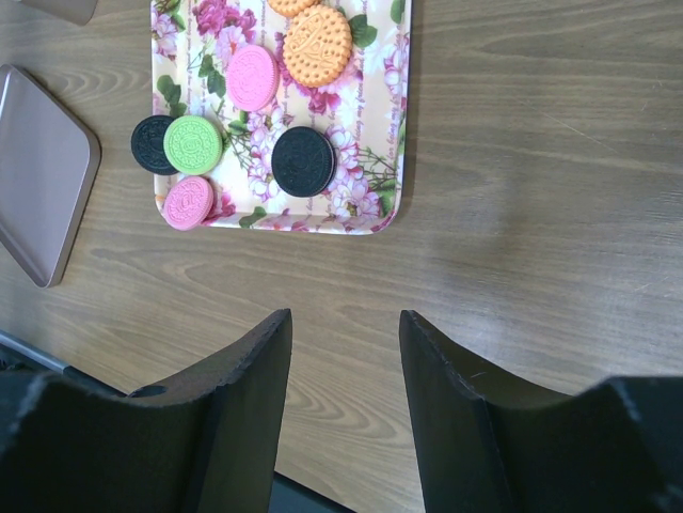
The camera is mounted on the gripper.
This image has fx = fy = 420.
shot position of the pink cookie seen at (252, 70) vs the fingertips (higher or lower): Higher.
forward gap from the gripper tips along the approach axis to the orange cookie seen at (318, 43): 19.0 centimetres.
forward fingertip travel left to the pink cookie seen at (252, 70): 20.8 centimetres.
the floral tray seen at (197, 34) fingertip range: 28.2 centimetres.
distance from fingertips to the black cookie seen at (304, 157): 15.3 centimetres.
